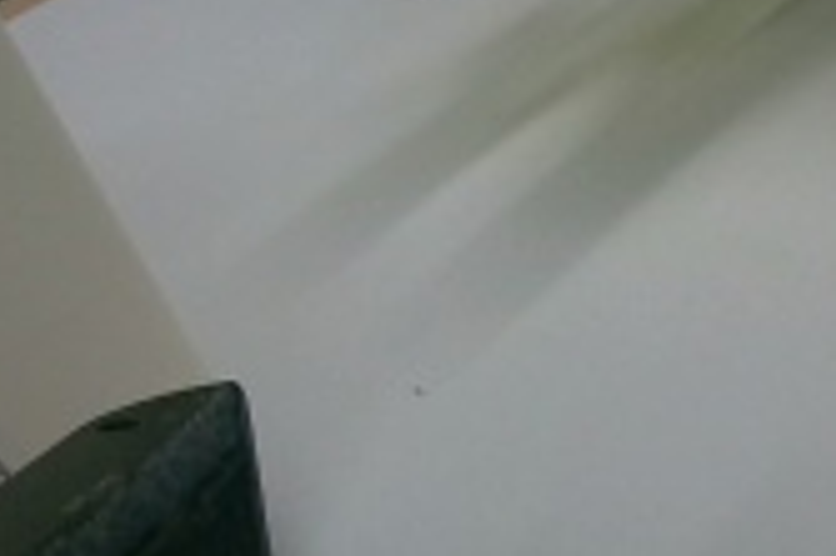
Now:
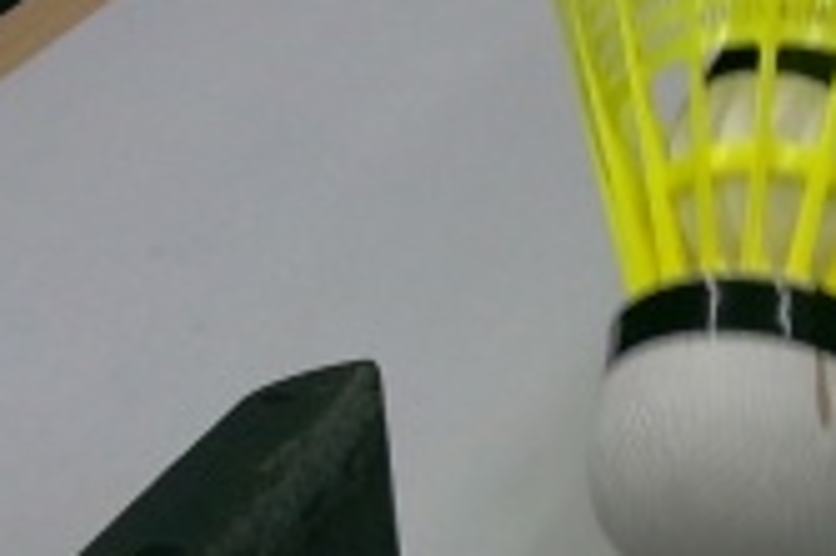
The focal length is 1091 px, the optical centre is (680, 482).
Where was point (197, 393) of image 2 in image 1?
[387, 62]
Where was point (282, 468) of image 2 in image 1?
on the gripper
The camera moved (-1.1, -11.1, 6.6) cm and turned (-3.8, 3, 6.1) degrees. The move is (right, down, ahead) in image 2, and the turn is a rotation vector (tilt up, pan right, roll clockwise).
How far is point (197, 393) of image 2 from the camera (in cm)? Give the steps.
In image 1: (387, 62)
Lens distortion: small
Without the rotation = (387, 62) rotated by (3.8, -3, -6.1) degrees = (267, 7)
Parallax in y = 7 - 393 = -386 px
Pixels from centre = 7 - 482 = -475 px
Depth = (focal length * move down - pixels from centre * move ahead) / parallax = (1091 * (-11.1) - (-475) * 6.6) / (-386) = (-12110.1 - (-3135)) / (-386) = -8975.1 / (-386) = 23.3 cm
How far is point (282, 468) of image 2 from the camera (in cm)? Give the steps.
In image 1: it moves with the camera, so can't triangulate
Depth by eye ≈ 9.0 cm
